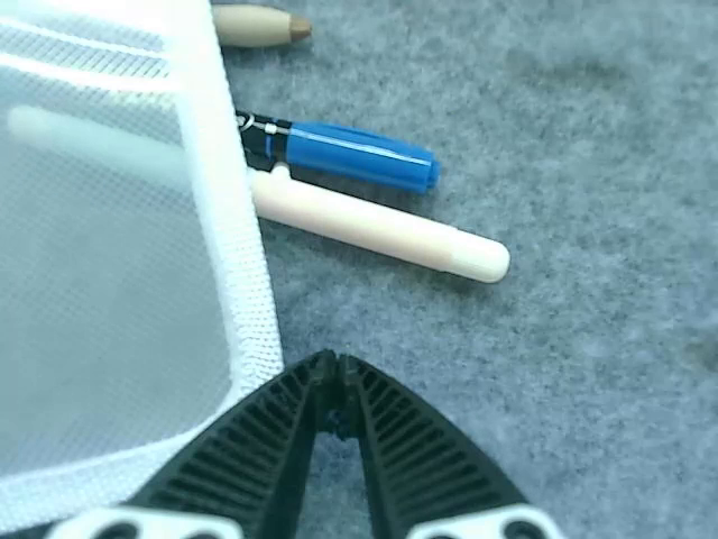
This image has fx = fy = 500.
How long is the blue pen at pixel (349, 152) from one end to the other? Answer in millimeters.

Roughly 53 millimeters.

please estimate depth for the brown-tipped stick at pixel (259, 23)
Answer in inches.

Roughly 5.6 inches.

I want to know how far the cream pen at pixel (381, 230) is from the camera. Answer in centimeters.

Roughly 13.1 centimeters.

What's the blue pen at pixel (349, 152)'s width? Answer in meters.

Roughly 0.013 meters.

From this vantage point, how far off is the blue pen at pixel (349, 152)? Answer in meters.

Roughly 0.132 meters.

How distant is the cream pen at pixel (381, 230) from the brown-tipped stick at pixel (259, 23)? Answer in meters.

Roughly 0.068 meters.

